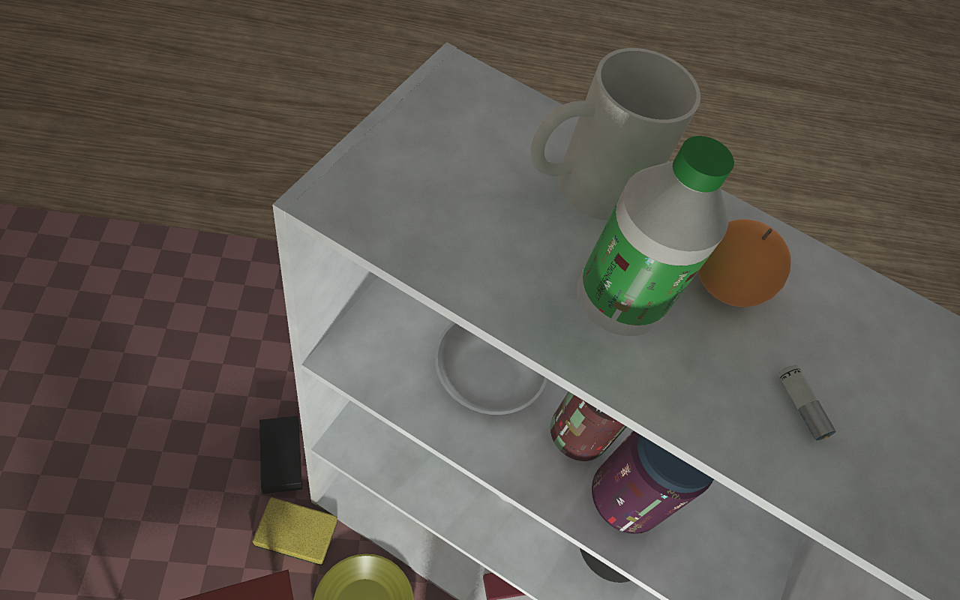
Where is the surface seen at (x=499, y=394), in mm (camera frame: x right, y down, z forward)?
(20, 95, 714)

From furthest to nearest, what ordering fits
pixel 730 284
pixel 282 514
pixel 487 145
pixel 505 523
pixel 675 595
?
pixel 282 514 > pixel 505 523 > pixel 675 595 > pixel 487 145 > pixel 730 284

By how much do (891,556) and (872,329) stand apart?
0.17m

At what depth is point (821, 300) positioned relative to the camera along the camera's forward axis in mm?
536

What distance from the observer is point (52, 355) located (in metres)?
1.17

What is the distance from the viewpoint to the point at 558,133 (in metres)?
0.59

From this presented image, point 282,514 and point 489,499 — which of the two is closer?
point 489,499

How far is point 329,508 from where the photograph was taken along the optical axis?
1.10 metres

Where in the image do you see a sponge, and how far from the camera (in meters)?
(295, 531), 1.061 meters

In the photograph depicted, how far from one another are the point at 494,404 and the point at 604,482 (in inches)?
5.16

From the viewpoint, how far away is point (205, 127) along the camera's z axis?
248.2 centimetres

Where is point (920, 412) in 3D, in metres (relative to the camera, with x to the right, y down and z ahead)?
(0.310, 0.079, 0.497)

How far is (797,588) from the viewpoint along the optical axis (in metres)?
0.64

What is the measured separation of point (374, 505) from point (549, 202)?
0.73 metres

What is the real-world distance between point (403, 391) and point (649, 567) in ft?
0.94

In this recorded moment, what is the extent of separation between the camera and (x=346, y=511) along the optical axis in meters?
1.10

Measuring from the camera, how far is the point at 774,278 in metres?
0.48

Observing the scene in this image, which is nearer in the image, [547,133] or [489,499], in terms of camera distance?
[547,133]

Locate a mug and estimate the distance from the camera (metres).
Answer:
[617,130], 0.472 metres
